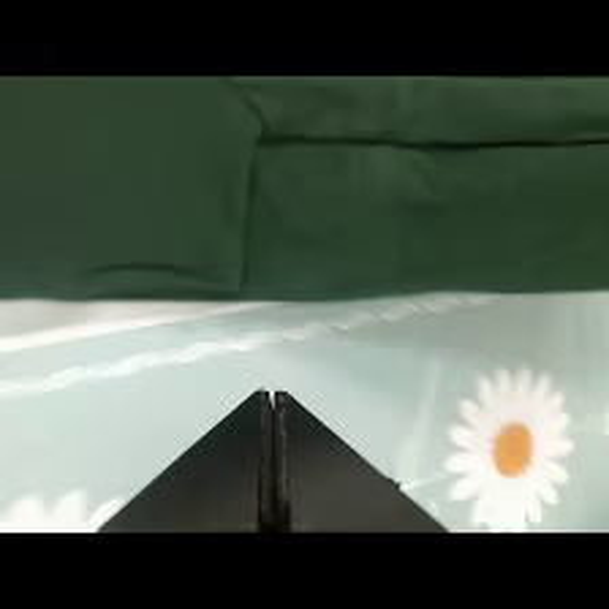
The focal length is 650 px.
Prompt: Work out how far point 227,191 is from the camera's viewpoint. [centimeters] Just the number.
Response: 35.9

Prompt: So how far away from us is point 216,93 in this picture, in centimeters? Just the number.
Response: 35.4

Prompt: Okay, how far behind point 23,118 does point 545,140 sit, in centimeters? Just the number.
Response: 14.2

